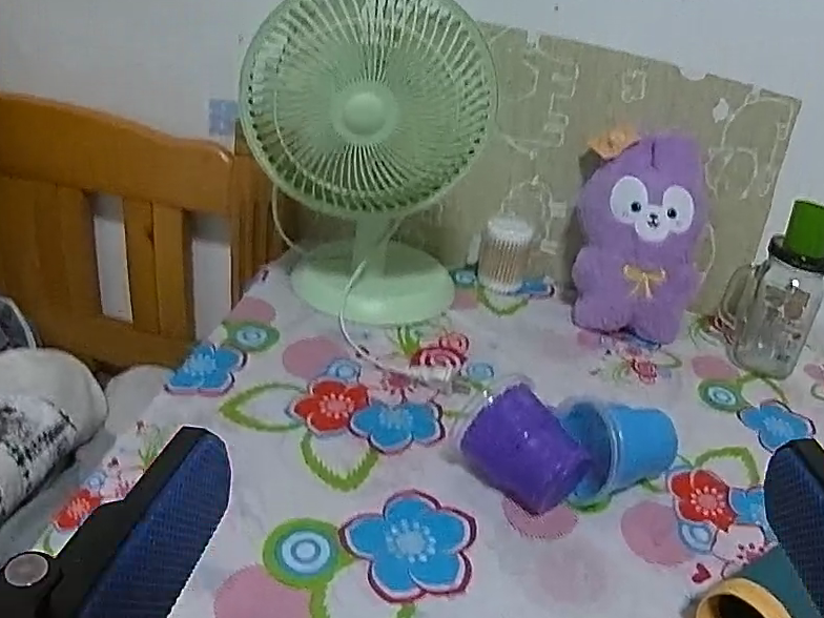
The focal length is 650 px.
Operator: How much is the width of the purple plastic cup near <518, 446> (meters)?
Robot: Best guess: 0.083 meters.
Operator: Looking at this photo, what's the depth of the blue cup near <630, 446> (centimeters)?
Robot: 41.9 centimeters, roughly.
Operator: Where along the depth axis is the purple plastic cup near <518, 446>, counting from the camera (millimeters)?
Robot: Looks like 410 millimeters.
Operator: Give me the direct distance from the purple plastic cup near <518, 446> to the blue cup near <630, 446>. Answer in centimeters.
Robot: I get 7.7 centimeters.
